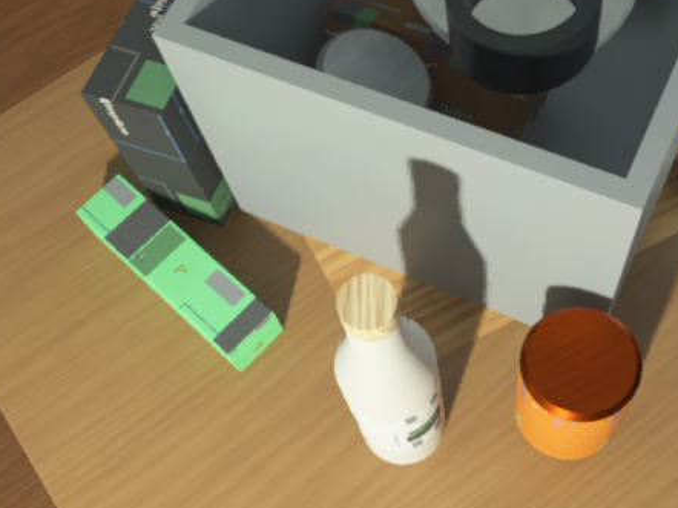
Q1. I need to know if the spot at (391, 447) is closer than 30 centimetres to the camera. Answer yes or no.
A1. no

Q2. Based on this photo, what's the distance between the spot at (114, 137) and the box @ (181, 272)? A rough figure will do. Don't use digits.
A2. eleven centimetres

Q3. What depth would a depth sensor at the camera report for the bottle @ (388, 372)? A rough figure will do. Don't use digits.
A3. fifty centimetres

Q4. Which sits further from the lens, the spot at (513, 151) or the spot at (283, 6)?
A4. the spot at (283, 6)

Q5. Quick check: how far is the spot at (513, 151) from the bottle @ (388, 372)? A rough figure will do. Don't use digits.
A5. fourteen centimetres

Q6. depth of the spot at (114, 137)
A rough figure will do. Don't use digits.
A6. sixty-seven centimetres

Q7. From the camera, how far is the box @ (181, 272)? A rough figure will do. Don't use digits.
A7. sixty-nine centimetres

